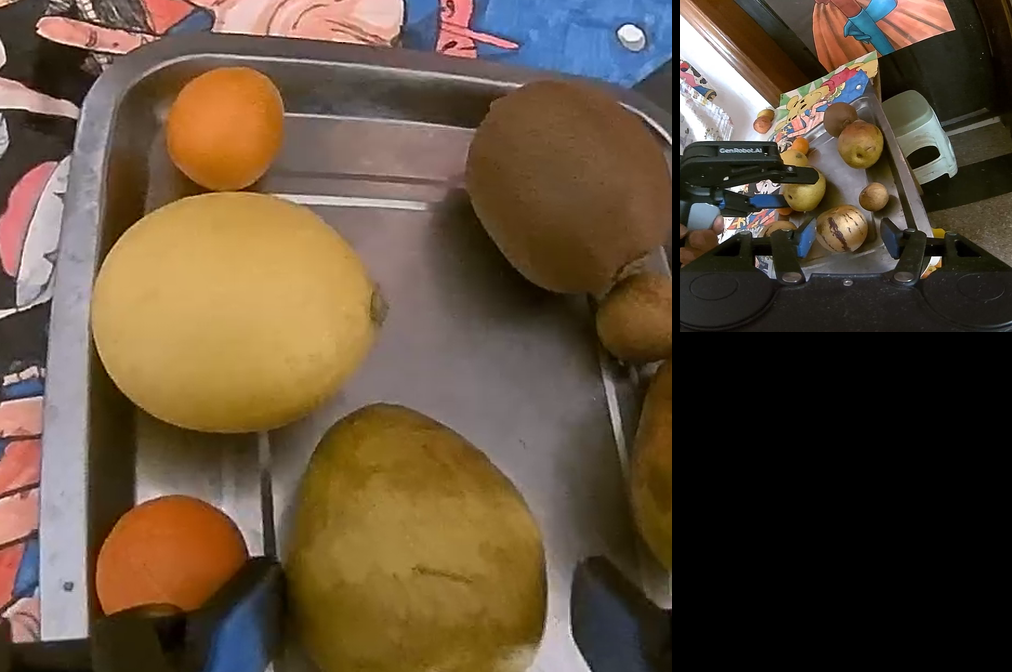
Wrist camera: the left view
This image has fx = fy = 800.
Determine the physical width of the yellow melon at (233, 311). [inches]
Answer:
2.3 in
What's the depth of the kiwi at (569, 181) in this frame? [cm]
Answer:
21.0 cm
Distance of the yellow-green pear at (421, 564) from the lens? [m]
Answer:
0.141 m
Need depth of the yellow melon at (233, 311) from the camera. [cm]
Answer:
15.8 cm
